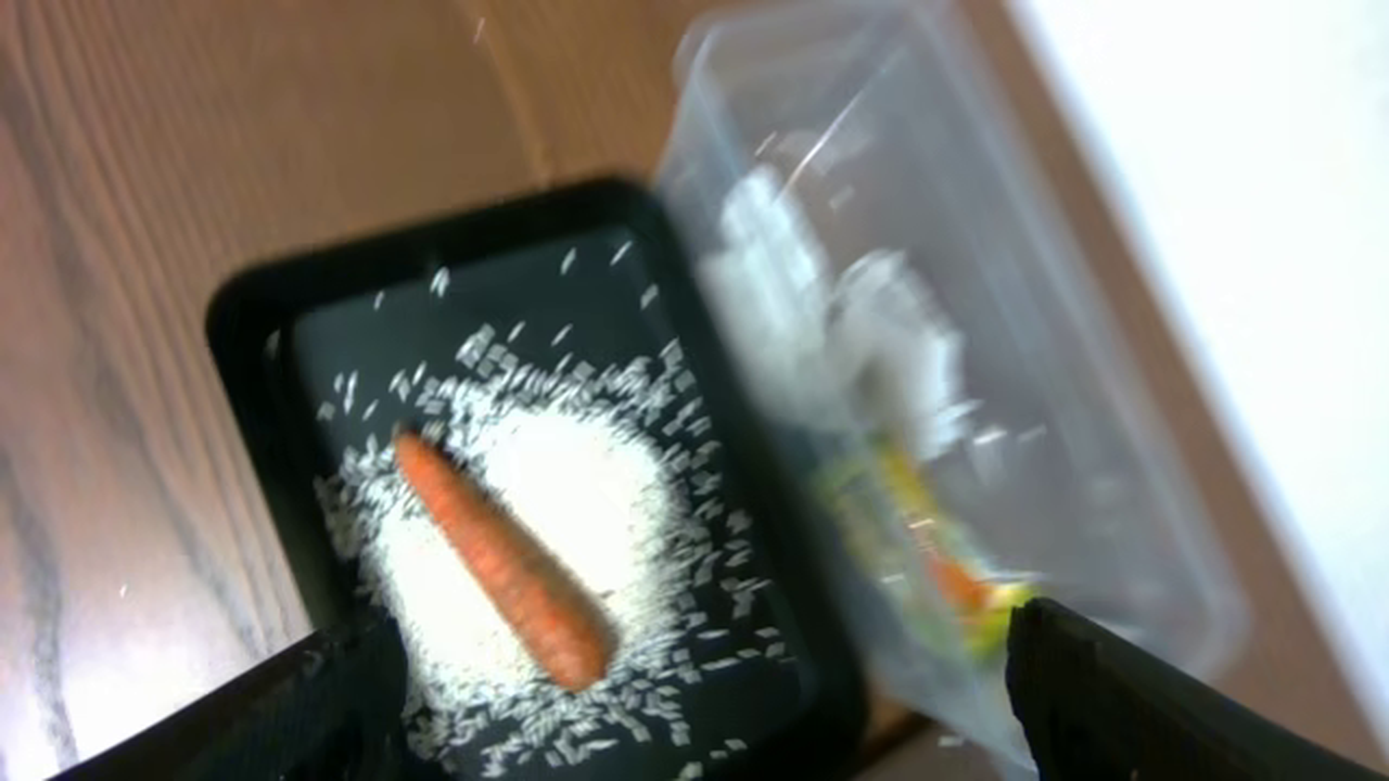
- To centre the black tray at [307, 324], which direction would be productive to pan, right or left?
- left
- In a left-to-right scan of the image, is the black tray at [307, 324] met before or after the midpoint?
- before
